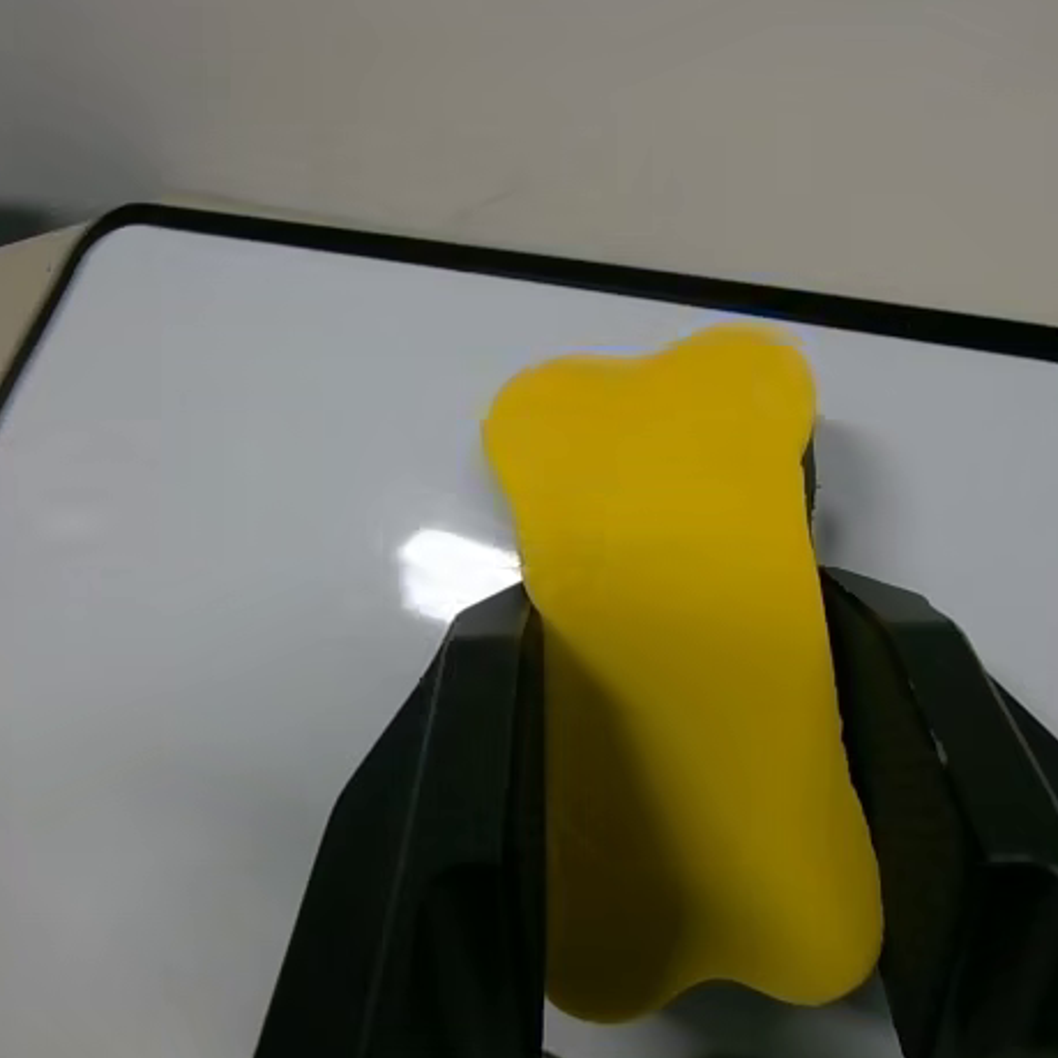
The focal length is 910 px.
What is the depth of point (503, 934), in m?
0.063
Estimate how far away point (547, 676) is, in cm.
8.8
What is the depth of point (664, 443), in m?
0.096
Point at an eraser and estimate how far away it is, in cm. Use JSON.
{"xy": [678, 669], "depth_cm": 8.6}
